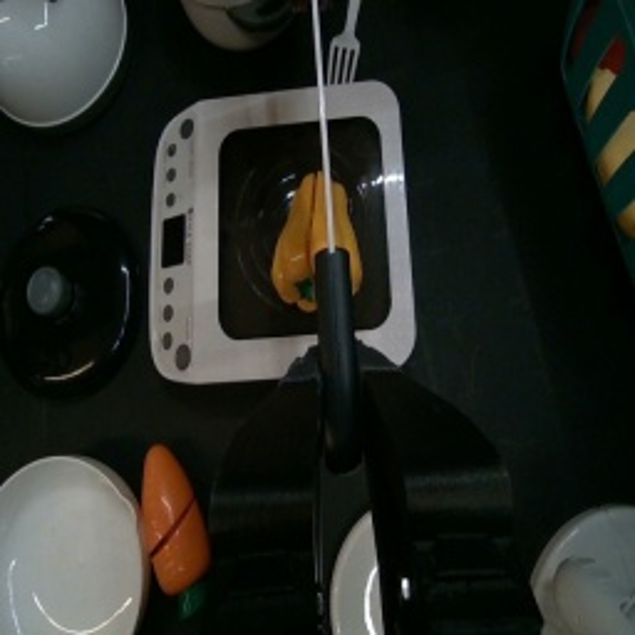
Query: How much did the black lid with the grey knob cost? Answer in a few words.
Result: The photo can't tell.
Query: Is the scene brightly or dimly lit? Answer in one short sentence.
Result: The scene is dimly lit.
Query: When you look at this photo, can you tell me which of the two, the surface at <83, 155> or the scale located at <189, 236>, is positioned farther away from the camera that took it? Tell me briefly.
Result: The surface at <83, 155> sits farther back.
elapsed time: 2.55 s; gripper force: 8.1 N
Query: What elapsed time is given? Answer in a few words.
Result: 2.55 s
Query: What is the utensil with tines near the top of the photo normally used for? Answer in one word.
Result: Eating
Query: Could you estimate how far the surface at <55, 544> is from the camera? Tell me briefly.
Result: I'd say 0.270 meters.
